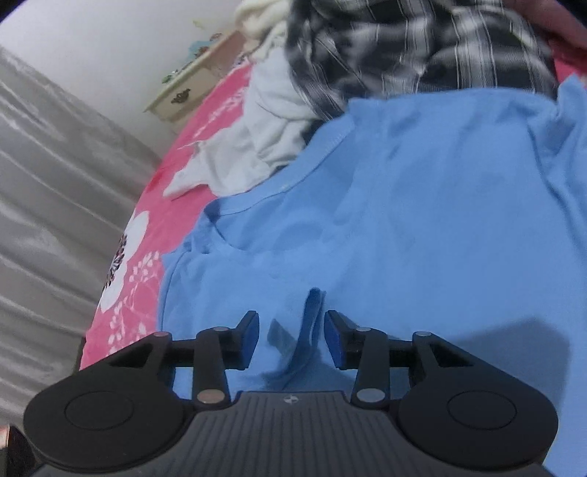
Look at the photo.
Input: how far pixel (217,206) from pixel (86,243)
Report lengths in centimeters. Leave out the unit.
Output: 112.3
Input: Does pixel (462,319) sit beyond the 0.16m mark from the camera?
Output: Nope
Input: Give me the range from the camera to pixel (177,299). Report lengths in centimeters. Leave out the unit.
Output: 26.2
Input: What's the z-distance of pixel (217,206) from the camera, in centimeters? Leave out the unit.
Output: 29.2
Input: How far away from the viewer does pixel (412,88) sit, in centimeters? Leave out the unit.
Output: 16.5
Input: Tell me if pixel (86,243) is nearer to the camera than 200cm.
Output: Yep
